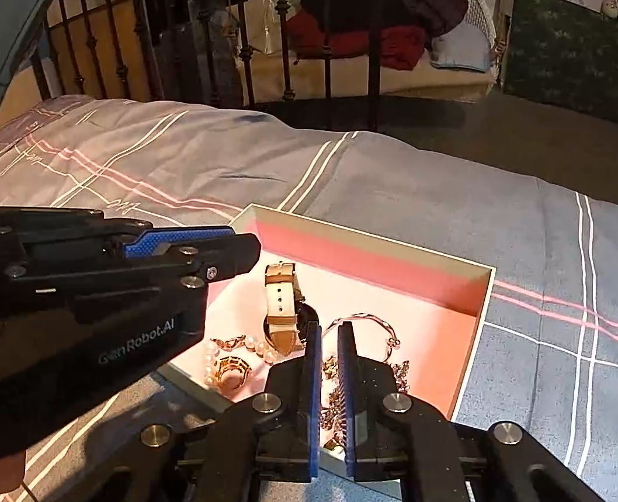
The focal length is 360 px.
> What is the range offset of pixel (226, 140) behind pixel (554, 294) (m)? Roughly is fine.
0.23
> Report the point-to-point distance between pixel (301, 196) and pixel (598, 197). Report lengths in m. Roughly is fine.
1.46
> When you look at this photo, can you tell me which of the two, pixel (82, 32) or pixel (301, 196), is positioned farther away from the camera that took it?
pixel (82, 32)
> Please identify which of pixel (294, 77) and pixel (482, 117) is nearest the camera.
pixel (294, 77)
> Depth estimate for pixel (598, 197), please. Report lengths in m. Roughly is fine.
1.14
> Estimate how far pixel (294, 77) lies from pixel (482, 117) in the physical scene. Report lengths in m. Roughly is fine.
1.06
